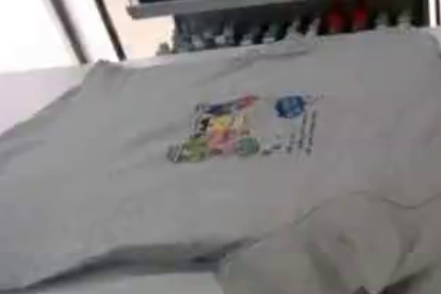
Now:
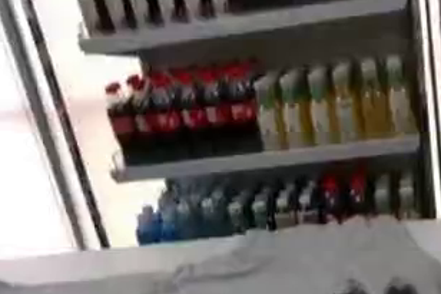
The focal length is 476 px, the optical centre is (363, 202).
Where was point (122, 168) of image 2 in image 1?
[137, 4]
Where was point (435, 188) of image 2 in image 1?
[431, 22]
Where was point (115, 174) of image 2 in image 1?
[131, 10]
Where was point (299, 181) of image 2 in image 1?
[305, 18]
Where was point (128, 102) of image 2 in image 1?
out of view
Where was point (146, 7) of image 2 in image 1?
out of view
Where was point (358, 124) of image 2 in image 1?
out of view
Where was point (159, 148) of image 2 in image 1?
out of view
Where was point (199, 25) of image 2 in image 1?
out of view
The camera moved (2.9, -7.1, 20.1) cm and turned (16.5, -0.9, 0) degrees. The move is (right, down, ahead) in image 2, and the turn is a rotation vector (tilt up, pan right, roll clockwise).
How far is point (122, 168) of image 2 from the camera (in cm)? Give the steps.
In image 1: (137, 4)
Lens distortion: small
With the camera's turn undone = (137, 4) rotated by (-16.5, 0.9, 0) degrees = (162, 152)
Disparity in x = 162 - 122 = 40 px
Pixels from centre = 162 - 363 = -201 px
Depth = (focal length * move right - pixels from centre * move ahead) / disparity = (476 * 2.9 - (-201) * 20.1) / 40 = (1380.4 - (-4040.1)) / 40 = 5420.5 / 40 = 135.5 cm
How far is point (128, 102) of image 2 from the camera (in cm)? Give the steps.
In image 1: out of view, so can't triangulate
Depth by eye ≈ 133.9 cm
